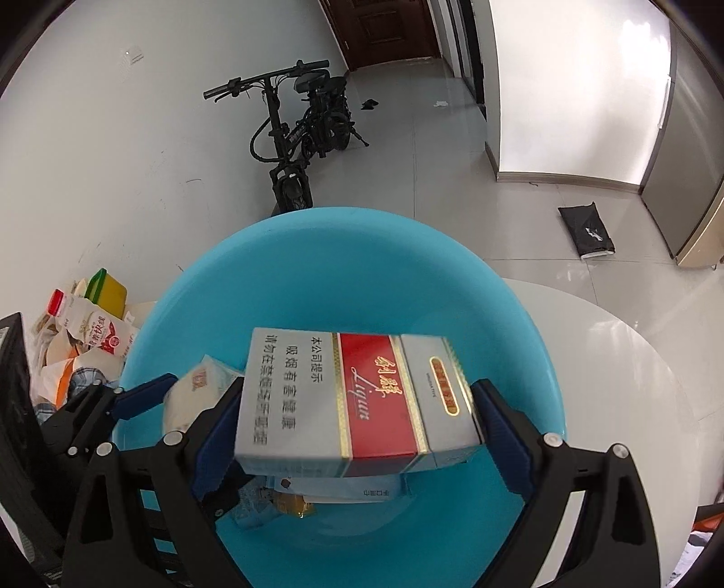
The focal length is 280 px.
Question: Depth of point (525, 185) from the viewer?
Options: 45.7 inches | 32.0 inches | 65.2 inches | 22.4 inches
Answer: 45.7 inches

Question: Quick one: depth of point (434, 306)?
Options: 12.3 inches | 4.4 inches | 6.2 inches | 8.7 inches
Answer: 6.2 inches

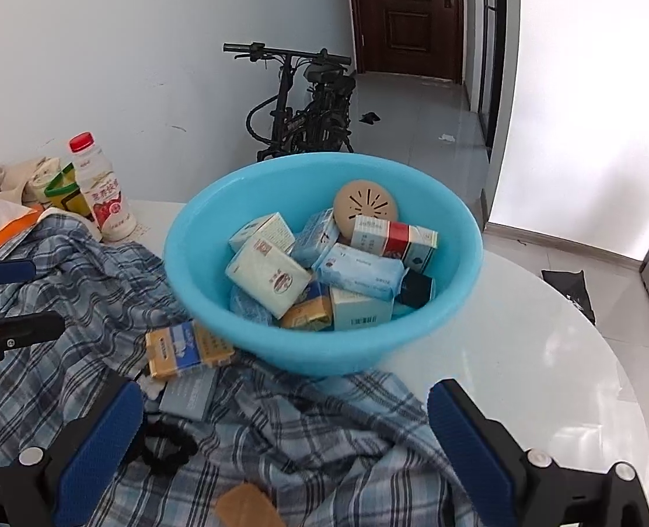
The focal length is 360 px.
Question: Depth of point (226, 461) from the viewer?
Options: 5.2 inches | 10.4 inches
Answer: 10.4 inches

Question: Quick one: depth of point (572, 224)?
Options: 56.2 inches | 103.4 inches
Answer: 56.2 inches

